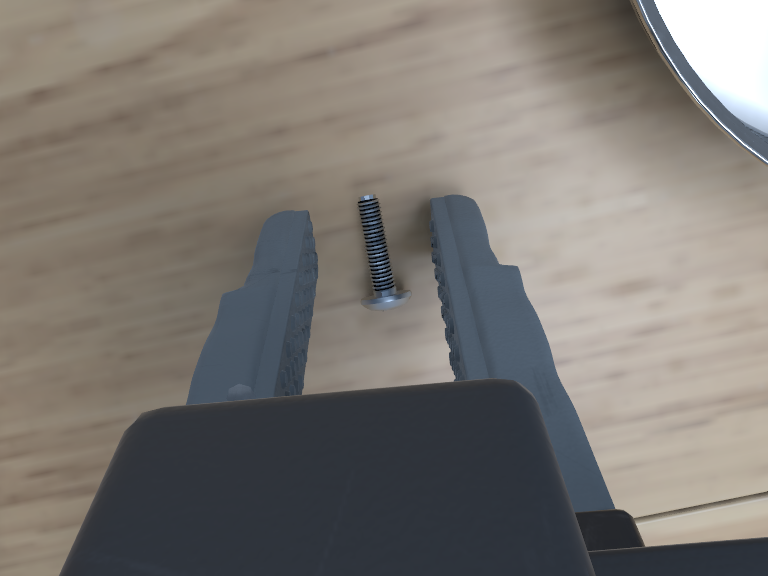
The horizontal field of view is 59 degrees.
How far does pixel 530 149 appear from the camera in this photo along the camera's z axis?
0.550 feet

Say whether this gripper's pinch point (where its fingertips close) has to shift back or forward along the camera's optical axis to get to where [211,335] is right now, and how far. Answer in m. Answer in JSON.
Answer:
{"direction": "back", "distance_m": 0.049}

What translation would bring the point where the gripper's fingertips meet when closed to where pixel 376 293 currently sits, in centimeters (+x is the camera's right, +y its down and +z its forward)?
(0.1, 1.5, -0.1)

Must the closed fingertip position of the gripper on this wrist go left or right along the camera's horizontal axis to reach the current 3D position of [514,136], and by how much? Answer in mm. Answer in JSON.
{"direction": "right", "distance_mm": 35}

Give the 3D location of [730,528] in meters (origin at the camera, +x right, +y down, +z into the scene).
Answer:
(0.099, 0.068, 0.193)

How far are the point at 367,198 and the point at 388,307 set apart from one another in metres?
0.03

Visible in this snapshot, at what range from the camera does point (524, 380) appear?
10.0cm

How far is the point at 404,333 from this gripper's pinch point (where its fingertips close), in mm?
29

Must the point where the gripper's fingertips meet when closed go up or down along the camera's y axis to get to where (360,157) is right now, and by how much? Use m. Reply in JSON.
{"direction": "up", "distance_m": 0.019}

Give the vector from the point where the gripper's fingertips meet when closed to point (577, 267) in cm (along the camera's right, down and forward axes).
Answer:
(5.3, 0.8, 0.6)

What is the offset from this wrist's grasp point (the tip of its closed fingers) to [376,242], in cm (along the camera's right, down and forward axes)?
(0.1, 0.2, -0.2)

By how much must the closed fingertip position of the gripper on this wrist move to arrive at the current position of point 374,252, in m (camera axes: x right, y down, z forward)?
(0.000, 0.005, -0.002)

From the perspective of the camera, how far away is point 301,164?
0.554 feet

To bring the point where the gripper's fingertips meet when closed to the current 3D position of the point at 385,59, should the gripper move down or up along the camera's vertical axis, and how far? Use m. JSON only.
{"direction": "up", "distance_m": 0.042}

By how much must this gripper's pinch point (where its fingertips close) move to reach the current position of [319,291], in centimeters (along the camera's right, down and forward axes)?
(-1.4, 1.4, 0.8)

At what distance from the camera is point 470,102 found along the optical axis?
0.17m

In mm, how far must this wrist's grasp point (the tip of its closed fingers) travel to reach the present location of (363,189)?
12

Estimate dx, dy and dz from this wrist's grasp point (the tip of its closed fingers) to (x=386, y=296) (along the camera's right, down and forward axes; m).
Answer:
(0.003, 0.015, -0.003)
